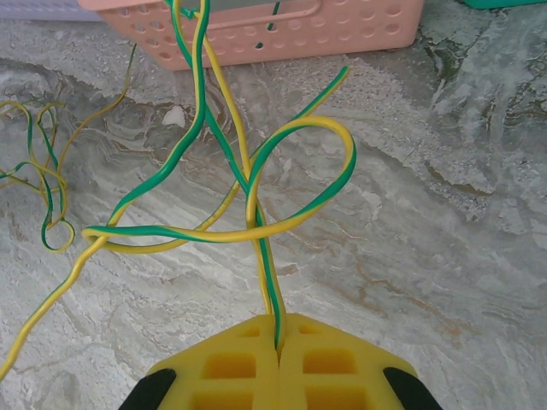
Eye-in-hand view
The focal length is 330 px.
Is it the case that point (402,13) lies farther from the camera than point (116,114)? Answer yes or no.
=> no
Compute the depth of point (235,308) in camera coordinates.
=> 215 mm
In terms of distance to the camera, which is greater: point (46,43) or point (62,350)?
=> point (46,43)
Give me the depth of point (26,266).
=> 271 mm
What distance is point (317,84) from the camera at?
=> 237 mm
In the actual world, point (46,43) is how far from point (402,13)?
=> 338 mm
